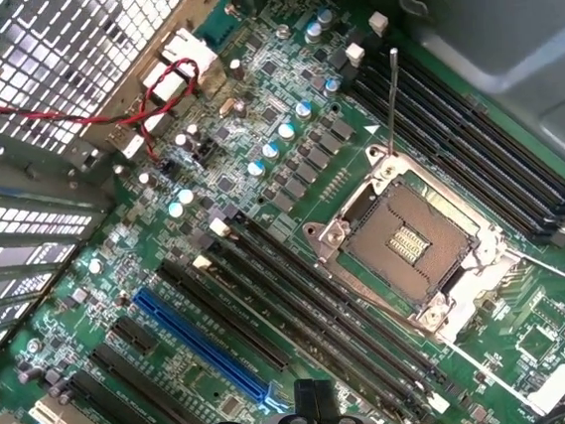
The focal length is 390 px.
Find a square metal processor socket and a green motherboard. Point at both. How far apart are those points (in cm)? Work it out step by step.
Square metal processor socket: pixel (413, 247), depth ≈ 22.0 cm
Green motherboard: pixel (530, 327), depth ≈ 22.0 cm
Gap in the image plane ≈ 8.1 cm
Depth gap = 22.0 - 22.0 = 0.0 cm
Distance = √(gap in the image plane² + depth gap²) = √(8.1² + 0.0²) = 8.1 cm
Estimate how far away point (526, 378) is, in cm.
22.0
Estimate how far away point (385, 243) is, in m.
0.219
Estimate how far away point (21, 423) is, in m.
0.225
